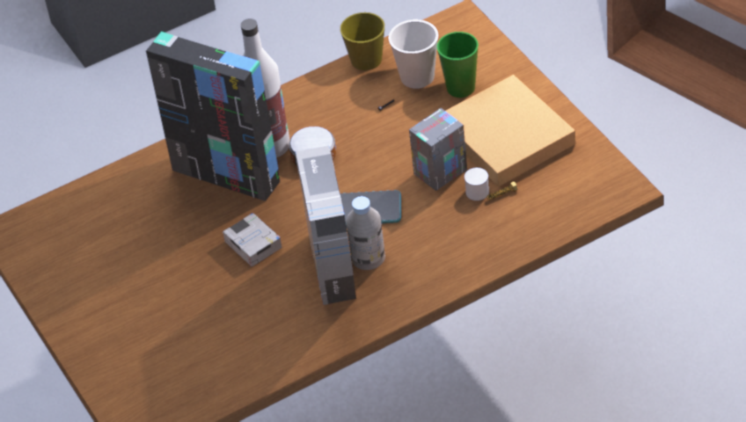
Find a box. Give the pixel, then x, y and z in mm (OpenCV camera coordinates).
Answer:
[325, 224], at (-78, 23, 3600)

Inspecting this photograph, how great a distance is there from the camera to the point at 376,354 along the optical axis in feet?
14.885

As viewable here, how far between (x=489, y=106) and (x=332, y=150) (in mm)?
302

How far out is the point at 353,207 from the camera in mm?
3710

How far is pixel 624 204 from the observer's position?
3.843 m

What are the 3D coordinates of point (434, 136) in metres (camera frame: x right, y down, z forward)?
(0.109, -0.132, 3.839)

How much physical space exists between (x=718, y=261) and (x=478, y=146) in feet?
3.028

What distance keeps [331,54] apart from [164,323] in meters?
1.576

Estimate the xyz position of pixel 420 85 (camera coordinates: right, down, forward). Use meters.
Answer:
(0.089, -0.237, 4.090)

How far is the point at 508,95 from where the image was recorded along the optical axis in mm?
4009

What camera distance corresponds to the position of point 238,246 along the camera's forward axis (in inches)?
150.37

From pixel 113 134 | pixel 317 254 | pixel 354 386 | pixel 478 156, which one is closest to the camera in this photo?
pixel 317 254

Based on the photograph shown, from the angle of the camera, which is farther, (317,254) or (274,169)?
(274,169)

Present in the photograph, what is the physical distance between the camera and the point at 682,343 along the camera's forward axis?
14.717 feet

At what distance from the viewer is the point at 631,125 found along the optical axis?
493.6 centimetres

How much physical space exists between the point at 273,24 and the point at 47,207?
1437 mm

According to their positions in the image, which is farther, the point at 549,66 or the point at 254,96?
the point at 549,66

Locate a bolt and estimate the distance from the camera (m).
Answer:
[503,191], 3.876 m

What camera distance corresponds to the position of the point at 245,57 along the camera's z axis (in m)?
3.747
